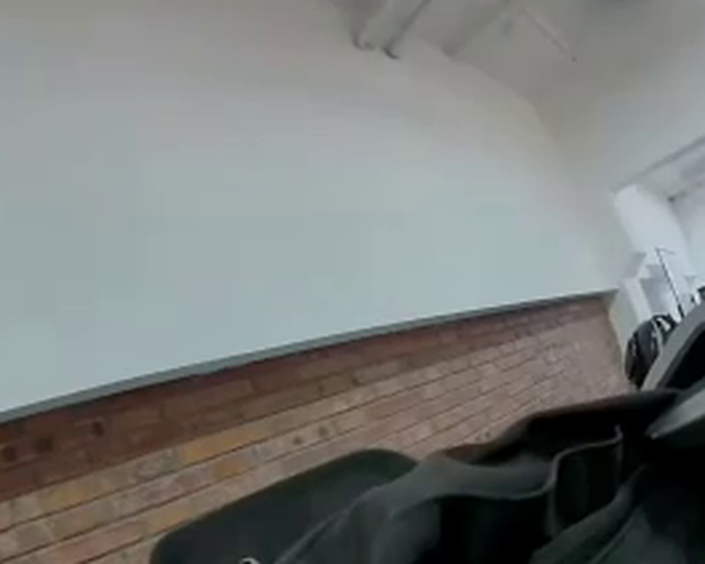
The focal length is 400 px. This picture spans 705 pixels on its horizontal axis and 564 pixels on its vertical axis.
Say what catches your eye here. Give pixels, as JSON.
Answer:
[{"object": "bag", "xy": [620, 517]}]

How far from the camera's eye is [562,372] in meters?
1.788

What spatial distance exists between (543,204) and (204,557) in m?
2.318

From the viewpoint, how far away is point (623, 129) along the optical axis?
2393mm

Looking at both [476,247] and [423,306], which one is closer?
[423,306]

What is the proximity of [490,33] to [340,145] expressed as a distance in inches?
62.96

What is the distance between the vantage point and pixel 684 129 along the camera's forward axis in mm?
2088

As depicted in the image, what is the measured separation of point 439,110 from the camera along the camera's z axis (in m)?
1.877

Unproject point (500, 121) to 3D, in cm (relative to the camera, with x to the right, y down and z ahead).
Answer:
(83.5, -96.8, 230.5)

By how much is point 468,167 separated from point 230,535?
5.822 feet

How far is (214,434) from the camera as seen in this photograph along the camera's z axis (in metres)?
0.861

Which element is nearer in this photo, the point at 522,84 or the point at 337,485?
the point at 337,485

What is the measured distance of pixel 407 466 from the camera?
40.8 cm

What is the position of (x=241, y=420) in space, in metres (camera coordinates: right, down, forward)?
(-0.269, 0.319, 0.906)

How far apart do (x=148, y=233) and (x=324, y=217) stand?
0.475 meters

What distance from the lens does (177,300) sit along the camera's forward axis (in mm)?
833

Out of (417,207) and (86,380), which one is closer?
(86,380)

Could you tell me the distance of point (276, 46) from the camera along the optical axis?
1416 mm
